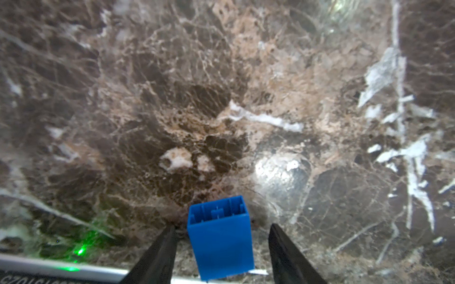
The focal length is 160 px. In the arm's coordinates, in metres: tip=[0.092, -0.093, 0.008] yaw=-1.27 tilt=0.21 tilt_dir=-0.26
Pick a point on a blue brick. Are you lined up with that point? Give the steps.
Blue brick: pixel (220, 242)
Spot straight below the gripper: (220, 234)
Offset right in the image ≈ -0.001 m
Offset up in the image ≈ 0.007 m (measured parallel to the ground, though from here the point appears below the landing spot)
Image right, in the arm's axes = (cos(yaw), sin(yaw)) = (cos(-1.27), sin(-1.27)) = (0.296, -0.955)
Image up, in the arm's axes = (-sin(yaw), cos(yaw)) = (0.955, 0.296)
Move = offset right × image right + offset up × image up = -0.001 × (0.296, -0.955) + 0.007 × (0.955, 0.296) = (0.006, 0.003) m
Target = tip + move = (0.092, -0.093) + (0.006, 0.003) = (0.098, -0.090) m
Length of the move = √(0.006² + 0.003²) = 0.007 m
Lined up (within 0.02 m)? 0.007 < 0.02, so yes
